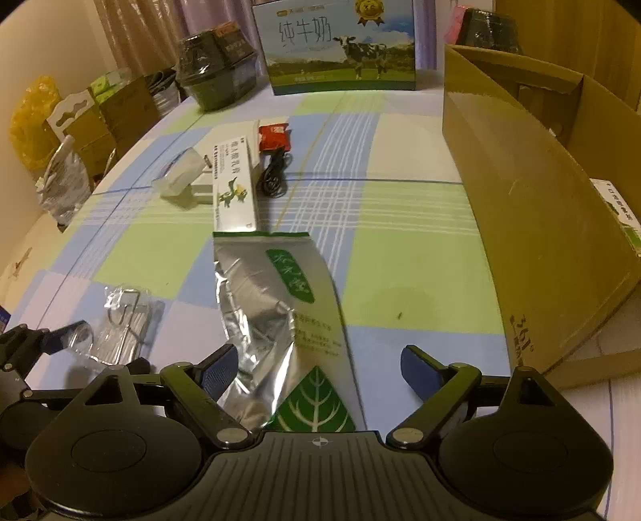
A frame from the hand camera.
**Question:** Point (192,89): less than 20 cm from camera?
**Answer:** no

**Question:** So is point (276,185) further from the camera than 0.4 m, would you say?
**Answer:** no

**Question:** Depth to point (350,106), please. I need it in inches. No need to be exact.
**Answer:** about 17 in

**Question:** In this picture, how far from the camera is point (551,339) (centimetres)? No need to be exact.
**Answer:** about 11 cm

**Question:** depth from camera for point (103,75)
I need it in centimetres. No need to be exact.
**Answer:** about 87 cm

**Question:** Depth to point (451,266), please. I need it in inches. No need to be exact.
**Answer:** about 9 in

